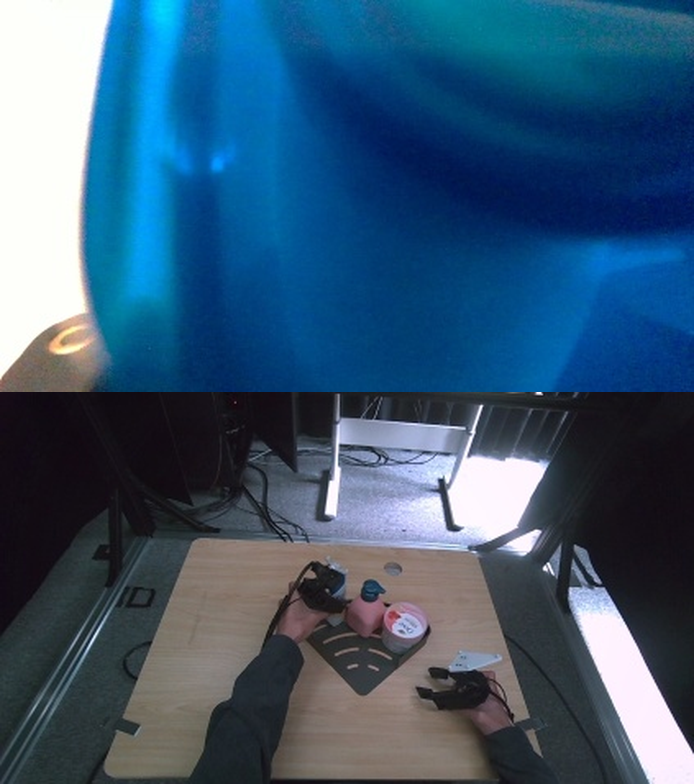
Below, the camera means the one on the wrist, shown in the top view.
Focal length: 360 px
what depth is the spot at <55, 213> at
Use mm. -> 189
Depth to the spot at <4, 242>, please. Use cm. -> 18.4
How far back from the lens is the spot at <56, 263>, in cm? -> 17.9
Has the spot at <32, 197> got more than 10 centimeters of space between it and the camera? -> yep
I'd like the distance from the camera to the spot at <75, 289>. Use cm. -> 17.4
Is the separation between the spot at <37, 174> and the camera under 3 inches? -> nope
